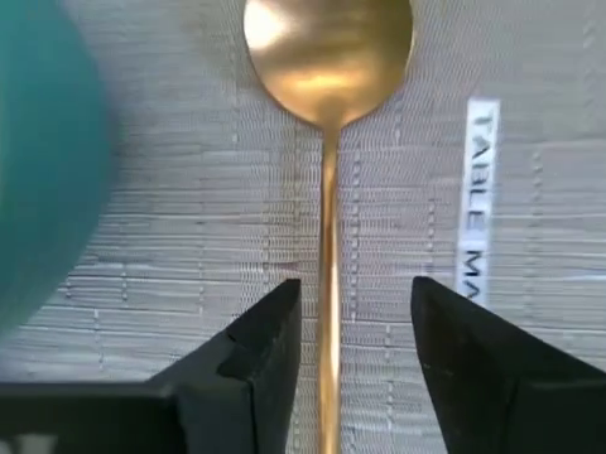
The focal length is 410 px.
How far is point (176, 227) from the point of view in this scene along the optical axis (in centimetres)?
15.3

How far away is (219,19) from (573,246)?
0.446 feet

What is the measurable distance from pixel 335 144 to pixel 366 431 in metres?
0.099

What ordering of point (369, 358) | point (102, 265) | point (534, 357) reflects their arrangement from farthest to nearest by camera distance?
1. point (102, 265)
2. point (369, 358)
3. point (534, 357)

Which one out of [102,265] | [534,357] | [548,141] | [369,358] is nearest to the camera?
[534,357]

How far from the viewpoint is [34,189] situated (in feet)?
0.298

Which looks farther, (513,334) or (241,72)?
(241,72)

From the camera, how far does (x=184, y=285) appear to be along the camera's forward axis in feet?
0.505

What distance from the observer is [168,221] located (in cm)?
15.3

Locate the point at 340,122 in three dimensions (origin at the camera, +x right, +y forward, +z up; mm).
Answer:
(12, 130, 33)

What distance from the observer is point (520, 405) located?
0.061 m

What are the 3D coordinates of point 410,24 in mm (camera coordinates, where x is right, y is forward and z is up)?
(33, 122, 61)

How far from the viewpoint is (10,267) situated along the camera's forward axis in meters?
0.092

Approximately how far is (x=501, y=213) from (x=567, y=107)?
0.036 m

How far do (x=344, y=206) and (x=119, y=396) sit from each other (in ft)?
0.348

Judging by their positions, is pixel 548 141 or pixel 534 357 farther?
pixel 548 141

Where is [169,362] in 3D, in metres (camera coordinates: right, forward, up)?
(-0.051, 0.159, -0.052)

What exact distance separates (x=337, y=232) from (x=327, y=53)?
0.183 feet

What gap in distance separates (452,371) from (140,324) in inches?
4.76

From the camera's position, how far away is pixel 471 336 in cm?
7.5

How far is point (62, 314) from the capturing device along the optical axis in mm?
168

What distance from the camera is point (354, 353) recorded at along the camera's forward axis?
0.140 metres

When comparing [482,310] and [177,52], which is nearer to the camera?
[482,310]
